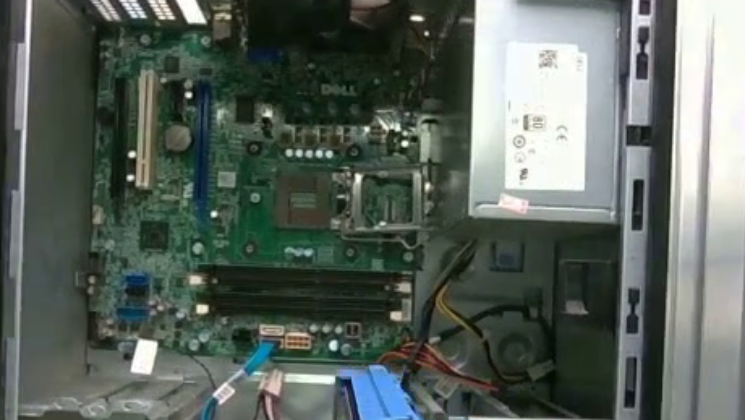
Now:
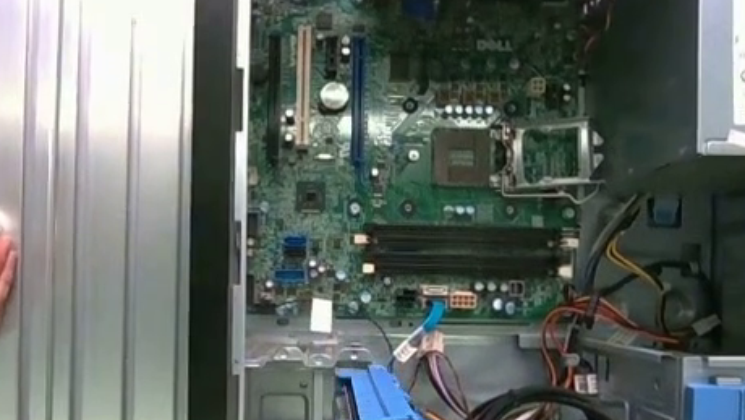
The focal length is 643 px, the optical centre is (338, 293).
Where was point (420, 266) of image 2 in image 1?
[259, 307]
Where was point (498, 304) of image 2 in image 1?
[333, 345]
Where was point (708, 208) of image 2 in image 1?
[550, 253]
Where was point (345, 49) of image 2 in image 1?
[188, 93]
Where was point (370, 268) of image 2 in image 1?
[204, 309]
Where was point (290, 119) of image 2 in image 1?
[133, 160]
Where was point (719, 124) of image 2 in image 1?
[491, 187]
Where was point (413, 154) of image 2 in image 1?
[255, 196]
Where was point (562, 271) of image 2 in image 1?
[394, 316]
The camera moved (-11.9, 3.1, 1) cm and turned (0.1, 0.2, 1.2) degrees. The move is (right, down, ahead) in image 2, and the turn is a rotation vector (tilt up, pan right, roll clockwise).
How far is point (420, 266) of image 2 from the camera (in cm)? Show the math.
In image 1: (259, 307)
Lens distortion: small
Corrected for the turn = (259, 307) rotated by (-0.1, -0.2, -1.2) degrees = (257, 310)
Shift in x = 257 - 420 = -163 px
Pixels from centre = 257 - 338 = -81 px
Depth = (focal length * move right - pixels from centre * move ahead) / shift = (643 * (-11.9) - (-81) * 1) / (-163) = (-7651.7 - (-81)) / (-163) = -7570.7 / (-163) = 46.4 cm
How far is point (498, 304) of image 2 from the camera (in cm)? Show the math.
In image 1: (333, 345)
Lens distortion: small
Corrected for the turn = (333, 345) rotated by (-0.1, -0.2, -1.2) degrees = (332, 346)
Shift in x = 332 - 498 = -166 px
Pixels from centre = 332 - 338 = -6 px
Depth = (focal length * move right - pixels from centre * move ahead) / shift = (643 * (-11.9) - (-6) * 1) / (-166) = (-7651.7 - (-6)) / (-166) = -7645.7 / (-166) = 46.1 cm
